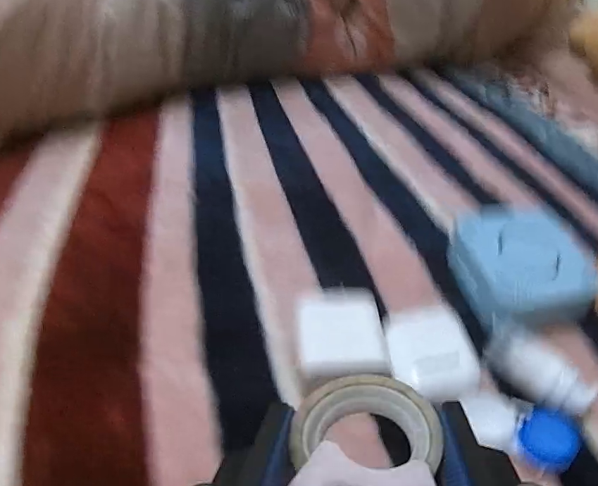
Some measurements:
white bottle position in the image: (540,369)
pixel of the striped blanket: (86,318)
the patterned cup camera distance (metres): Not visible
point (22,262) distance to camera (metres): 0.277
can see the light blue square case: Yes
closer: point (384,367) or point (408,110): point (384,367)
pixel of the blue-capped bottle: (544,439)
